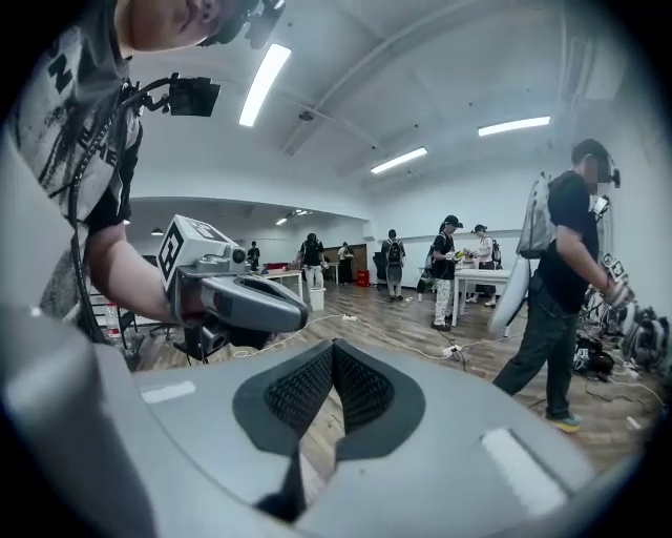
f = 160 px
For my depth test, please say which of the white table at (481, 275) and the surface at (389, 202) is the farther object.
surface at (389, 202)
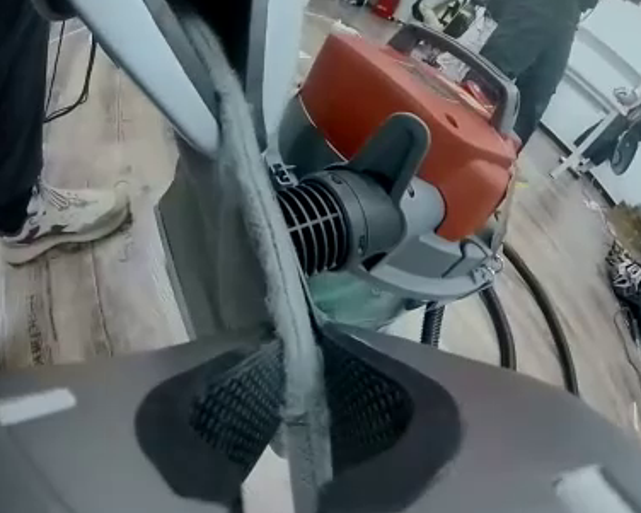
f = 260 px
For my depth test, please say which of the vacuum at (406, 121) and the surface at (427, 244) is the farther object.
surface at (427, 244)
